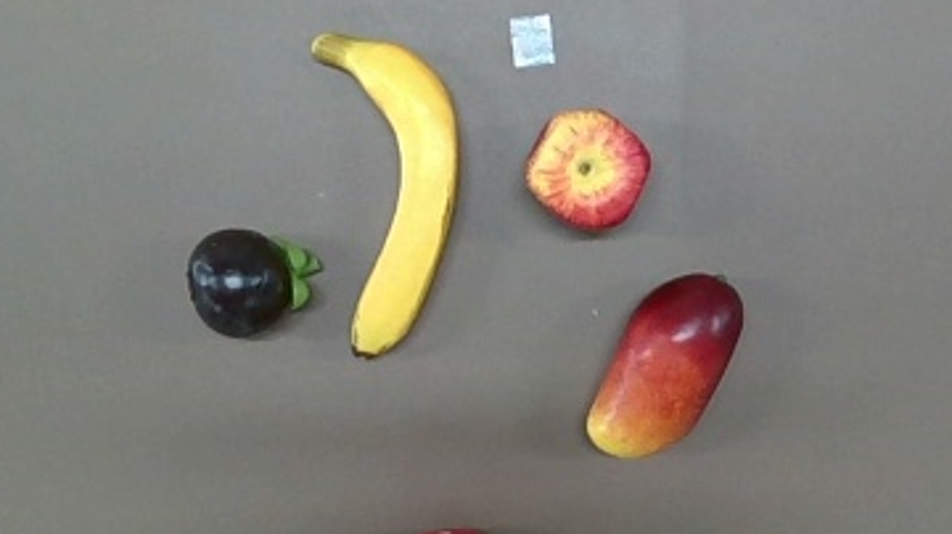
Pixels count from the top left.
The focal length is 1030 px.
- Which word wrongly describes where the dark-red mango is relative to the dark purple mangosteen, left or right?
- Left.
- Would pushing the dark-red mango to the left, as seen from the camera, move it toward the dark purple mangosteen?
- Yes.
- After mirroring the image left-to-right, would the yellow banana sit to the right or left of the apple?
- Right.
- If I crop a thin strip at a time from the left side, which of the yellow banana or the apple stays in the picture longer?
- The apple.
- A caption banner slides in from one edge of the photo. From which edge, bottom or top, must it come to cover the yellow banana before the dark-red mango?
- Top.
